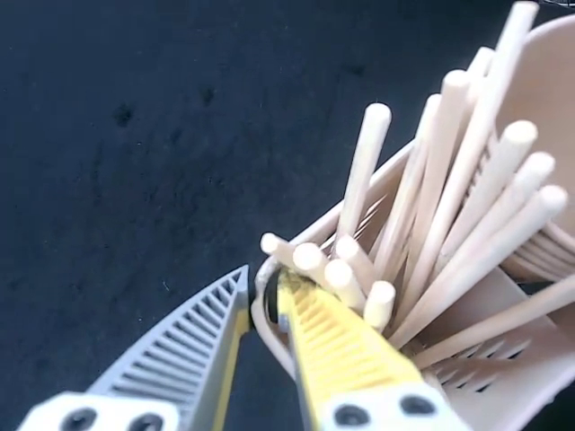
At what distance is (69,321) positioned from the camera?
9.77 inches

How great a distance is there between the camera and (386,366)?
84 millimetres

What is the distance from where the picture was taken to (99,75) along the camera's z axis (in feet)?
0.961

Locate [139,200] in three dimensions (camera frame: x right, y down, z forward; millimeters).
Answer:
(-90, -6, 267)

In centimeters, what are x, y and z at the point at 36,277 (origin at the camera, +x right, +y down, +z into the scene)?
(-15.1, 4.2, 25.7)

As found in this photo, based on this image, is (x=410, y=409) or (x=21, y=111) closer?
(x=410, y=409)

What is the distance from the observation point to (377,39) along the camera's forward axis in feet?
0.936

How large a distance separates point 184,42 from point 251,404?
244 millimetres

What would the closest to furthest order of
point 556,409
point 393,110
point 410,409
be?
point 410,409 < point 556,409 < point 393,110

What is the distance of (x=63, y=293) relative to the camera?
253 mm

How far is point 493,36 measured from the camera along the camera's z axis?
28.0 centimetres

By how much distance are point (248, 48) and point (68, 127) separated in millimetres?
137

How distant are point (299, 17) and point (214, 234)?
6.60 inches

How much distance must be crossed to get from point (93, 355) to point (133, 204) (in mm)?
94

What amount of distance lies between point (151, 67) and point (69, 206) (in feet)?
0.368

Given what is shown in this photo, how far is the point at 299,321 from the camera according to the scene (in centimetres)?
10.6

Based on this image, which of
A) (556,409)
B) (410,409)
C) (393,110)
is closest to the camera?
(410,409)

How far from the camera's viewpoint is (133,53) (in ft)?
0.970

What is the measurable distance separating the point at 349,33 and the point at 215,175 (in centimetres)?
13.8

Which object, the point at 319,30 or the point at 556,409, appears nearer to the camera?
the point at 556,409

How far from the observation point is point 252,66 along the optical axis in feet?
0.943

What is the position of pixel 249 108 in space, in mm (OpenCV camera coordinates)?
(-19, -70, 281)

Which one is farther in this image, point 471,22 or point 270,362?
point 471,22
